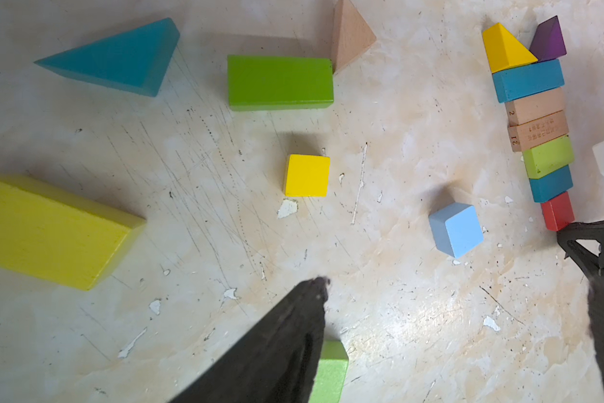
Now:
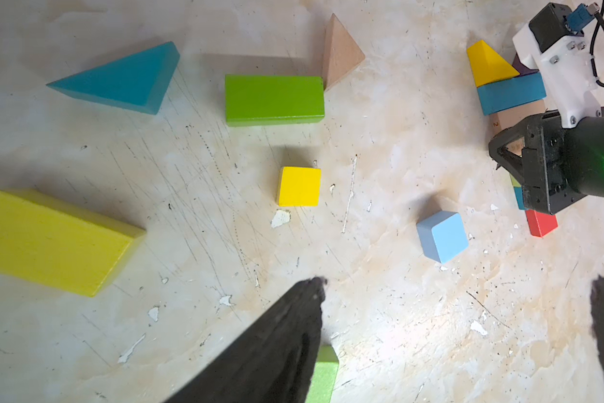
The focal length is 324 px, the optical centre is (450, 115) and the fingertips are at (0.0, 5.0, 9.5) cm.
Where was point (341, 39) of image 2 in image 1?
[350, 20]
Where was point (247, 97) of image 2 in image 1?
[252, 79]
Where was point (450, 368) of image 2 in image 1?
[463, 365]
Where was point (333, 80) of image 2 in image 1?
[343, 63]
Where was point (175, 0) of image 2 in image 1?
out of view
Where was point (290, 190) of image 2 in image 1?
[298, 179]
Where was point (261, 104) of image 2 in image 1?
[266, 87]
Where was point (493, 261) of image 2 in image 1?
[508, 256]
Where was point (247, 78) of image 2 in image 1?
[251, 60]
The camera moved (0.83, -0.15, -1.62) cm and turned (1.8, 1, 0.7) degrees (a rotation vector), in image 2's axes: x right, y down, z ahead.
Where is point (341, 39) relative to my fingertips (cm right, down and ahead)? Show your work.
Same point in image 1: (350, 20)
Lens distortion: small
Corrected for the turn = (350, 20) rotated by (-1.8, -1, -0.7) degrees = (344, 32)
Parallax in y = 32 - 39 = -7 px, too small to triangulate
Depth ≈ 25.2 cm
Right of the camera ≈ -8.5 cm
Down from the camera ≈ -5.5 cm
From the fingertips = (right, down, depth) - fingertips = (-8.5, -5.5, 25.2) - (0.0, 5.0, 9.5) = (-8.5, -10.5, 15.7) cm
Between the fingers? no
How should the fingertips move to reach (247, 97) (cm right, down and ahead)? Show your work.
Same point in image 1: (252, 79)
Lens distortion: small
Corrected for the turn = (252, 79) rotated by (-1.8, -1, -0.7) degrees = (244, 91)
Parallax in y = 91 - 97 = -6 px, too small to triangulate
Depth ≈ 21.2 cm
Right of the camera = (x - centre x) * depth / focal length = (247 - 450) * 21.2 / 324 = -13.3 cm
Down from the camera = (y - centre y) * depth / focal length = (97 - 115) * 21.2 / 324 = -1.2 cm
From the fingertips = (right, down, depth) - fingertips = (-13.3, -1.2, 21.2) - (0.0, 5.0, 9.5) = (-13.3, -6.2, 11.7) cm
Between the fingers? no
